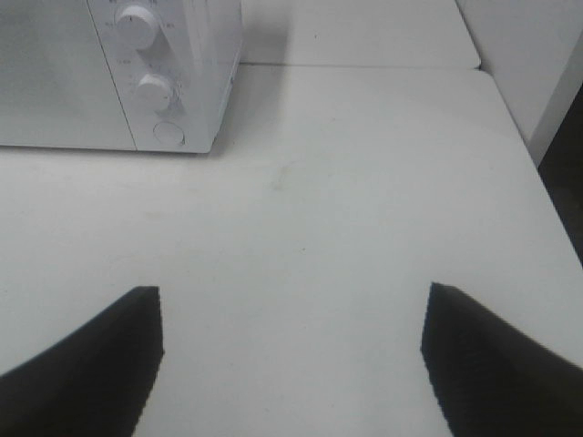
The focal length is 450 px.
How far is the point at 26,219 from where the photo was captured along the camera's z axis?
1.686 ft

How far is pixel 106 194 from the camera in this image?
0.538m

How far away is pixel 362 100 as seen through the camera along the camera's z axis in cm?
66.2

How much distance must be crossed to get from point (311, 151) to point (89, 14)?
0.942ft

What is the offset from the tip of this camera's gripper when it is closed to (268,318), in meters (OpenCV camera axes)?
(-0.022, 0.078, 0.305)

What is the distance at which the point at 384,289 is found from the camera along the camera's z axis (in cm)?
44.4

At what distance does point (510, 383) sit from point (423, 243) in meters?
0.415

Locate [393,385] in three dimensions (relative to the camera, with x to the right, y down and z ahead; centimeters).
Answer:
(8.5, 15.3, 38.0)

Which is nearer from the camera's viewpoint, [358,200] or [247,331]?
[247,331]

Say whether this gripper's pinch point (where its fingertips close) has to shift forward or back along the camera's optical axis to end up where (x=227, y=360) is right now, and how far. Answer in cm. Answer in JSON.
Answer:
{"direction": "forward", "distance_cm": 27.8}

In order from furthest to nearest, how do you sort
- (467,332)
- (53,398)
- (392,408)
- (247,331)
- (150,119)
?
1. (150,119)
2. (247,331)
3. (392,408)
4. (467,332)
5. (53,398)

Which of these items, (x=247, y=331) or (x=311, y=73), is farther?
(x=311, y=73)

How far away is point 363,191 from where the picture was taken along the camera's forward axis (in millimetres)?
536

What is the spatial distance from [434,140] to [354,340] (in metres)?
0.310

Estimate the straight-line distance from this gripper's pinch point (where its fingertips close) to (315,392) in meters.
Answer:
0.288

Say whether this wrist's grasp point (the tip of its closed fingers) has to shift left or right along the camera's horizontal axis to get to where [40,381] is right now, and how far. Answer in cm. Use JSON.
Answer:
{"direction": "left", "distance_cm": 4.1}

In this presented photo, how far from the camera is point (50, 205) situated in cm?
52.8

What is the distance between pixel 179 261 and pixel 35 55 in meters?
0.262

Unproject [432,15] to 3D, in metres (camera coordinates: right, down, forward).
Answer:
(0.256, -0.339, 0.835)

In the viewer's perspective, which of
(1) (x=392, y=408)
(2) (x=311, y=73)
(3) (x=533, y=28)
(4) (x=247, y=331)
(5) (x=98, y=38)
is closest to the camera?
(1) (x=392, y=408)

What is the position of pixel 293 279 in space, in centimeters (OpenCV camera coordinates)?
(0.2, 7.8, 45.3)

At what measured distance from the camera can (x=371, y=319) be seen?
0.422 meters

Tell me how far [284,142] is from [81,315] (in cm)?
31.3

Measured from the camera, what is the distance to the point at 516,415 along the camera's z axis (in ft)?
0.256

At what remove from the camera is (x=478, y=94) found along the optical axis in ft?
2.207

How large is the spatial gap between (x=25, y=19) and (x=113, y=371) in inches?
18.60
